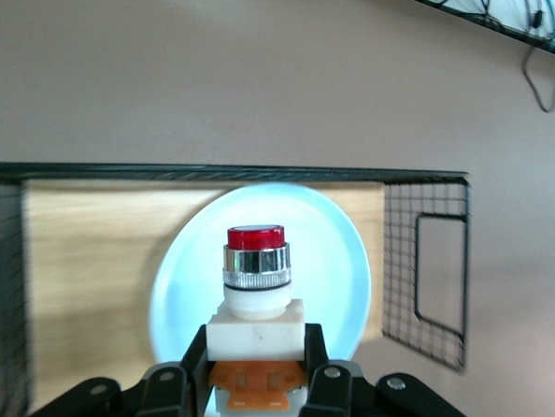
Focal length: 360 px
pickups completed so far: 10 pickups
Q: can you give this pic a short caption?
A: gripper above a basket
Q: Using depth, how far is the spot at x=486, y=134 from the spot at x=321, y=3, in centimeters? Round it.
A: 39 cm
Q: is the spot at x=321, y=3 more distant from the lens than the plate located at x=340, y=260
Yes or no?
A: Yes
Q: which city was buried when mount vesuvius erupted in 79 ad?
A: pompeii was buried by the eruption, along with nearby herculaneum.
Q: What's the distance from my viewpoint to the red button located at x=256, y=289, in centimeters? Round it.
A: 14 cm
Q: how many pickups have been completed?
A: 10 pickups
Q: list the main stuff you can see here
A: light blue plate, black wire basket, wooden board, red-topped part, black gripper, cables
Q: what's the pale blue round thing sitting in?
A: it's sitting in a black wire basket with a wooden base.
